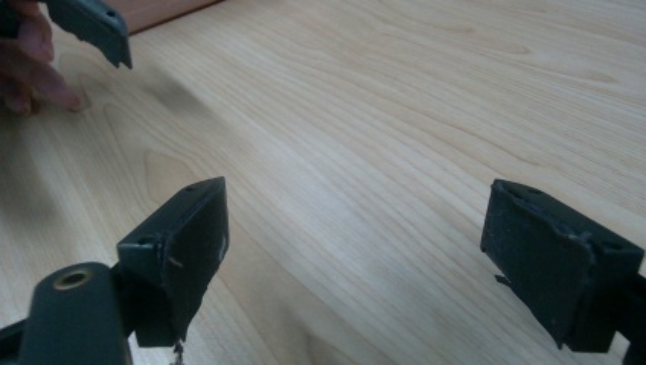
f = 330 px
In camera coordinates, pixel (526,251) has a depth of 3 inches.
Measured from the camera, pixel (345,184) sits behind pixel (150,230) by 4 inches.
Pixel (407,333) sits 4 inches from the camera.
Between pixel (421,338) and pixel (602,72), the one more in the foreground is pixel (421,338).
